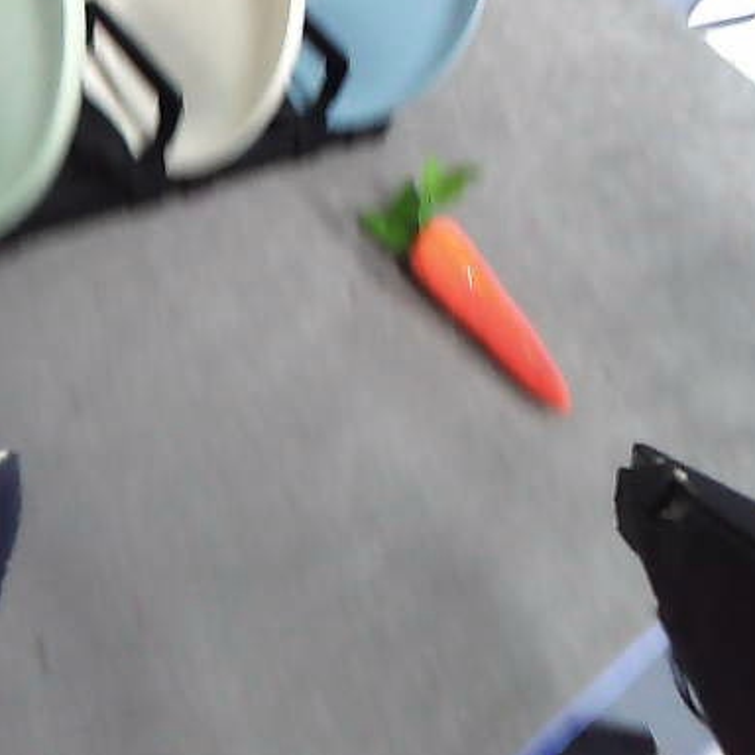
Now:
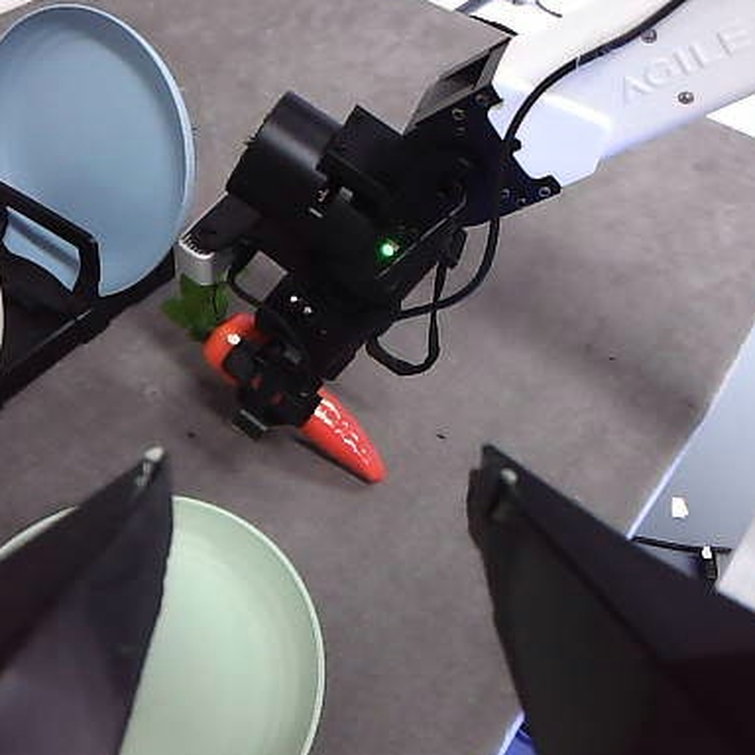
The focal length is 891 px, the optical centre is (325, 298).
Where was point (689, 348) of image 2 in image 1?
out of view
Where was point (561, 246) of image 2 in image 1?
[742, 253]
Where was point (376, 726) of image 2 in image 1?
[508, 591]
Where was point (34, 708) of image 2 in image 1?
on the gripper
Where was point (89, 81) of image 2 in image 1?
out of view
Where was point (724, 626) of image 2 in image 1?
on the gripper
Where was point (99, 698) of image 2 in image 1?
on the gripper
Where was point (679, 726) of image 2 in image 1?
on the gripper
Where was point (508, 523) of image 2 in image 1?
on the gripper
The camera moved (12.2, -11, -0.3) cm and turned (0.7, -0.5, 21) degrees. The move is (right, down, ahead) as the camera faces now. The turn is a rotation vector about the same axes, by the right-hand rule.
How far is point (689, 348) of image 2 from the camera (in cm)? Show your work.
In image 1: out of view, so can't triangulate
Depth by eye ≈ 67.8 cm
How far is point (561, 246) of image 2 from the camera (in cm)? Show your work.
In image 1: (742, 253)
Lens distortion: small
Without the rotation = (742, 253) rotated by (-0.7, 0.5, -21) degrees = (709, 115)
Disparity in x = 709 - 561 = 148 px
Pixels from centre = 709 - 325 = 384 px
Depth = (focal length · move right - pixels from centre · move ahead) / disparity = (891 · 12.2 - 384 · (-0.3)) / 148 = (10870.2 - (-115.2)) / 148 = 10985.4 / 148 = 74.2 cm
